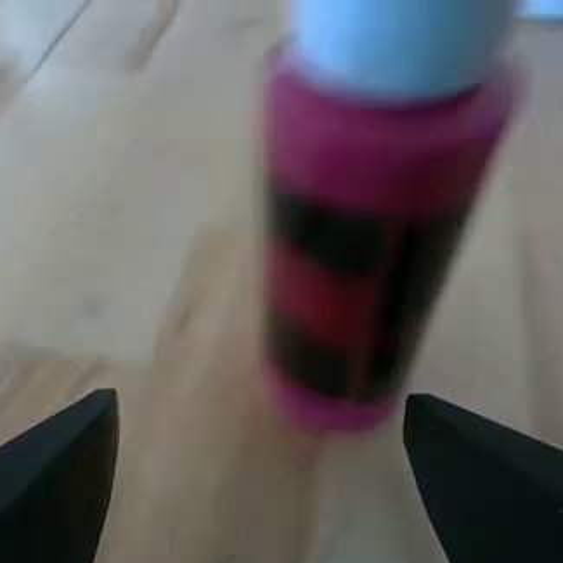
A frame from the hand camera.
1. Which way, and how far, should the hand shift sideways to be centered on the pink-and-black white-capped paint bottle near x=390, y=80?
1.1 cm right
